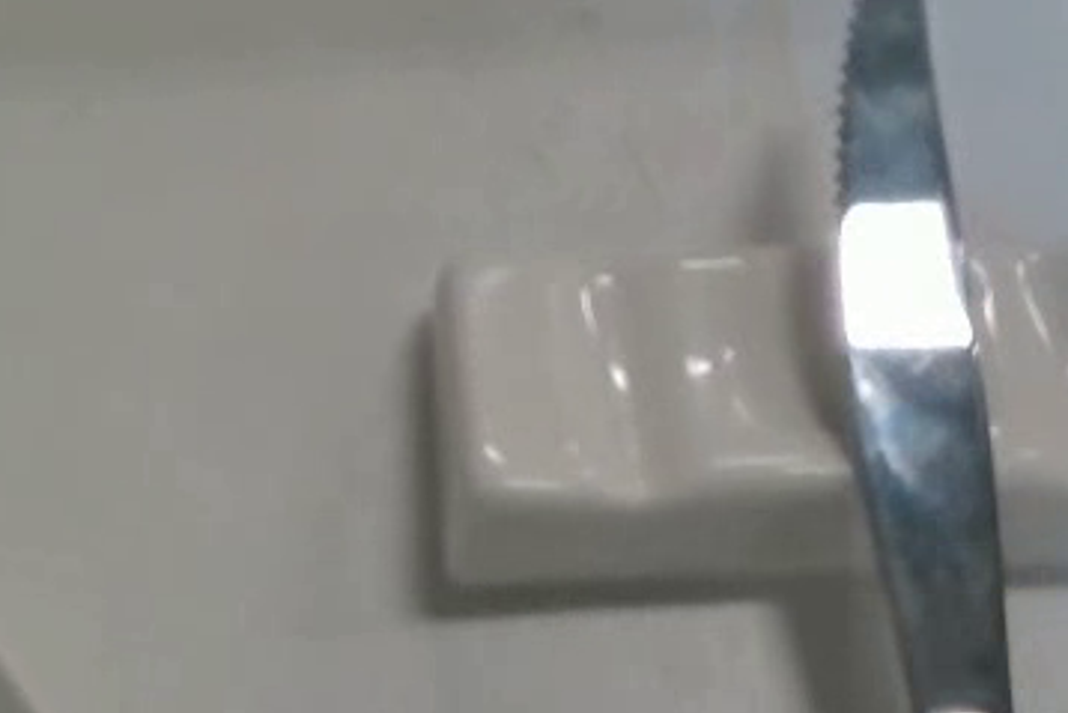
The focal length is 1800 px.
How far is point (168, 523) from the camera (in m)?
0.229
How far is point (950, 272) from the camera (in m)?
0.230
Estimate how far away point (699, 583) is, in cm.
23.2
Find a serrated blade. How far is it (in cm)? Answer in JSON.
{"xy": [920, 413], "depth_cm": 22.1}
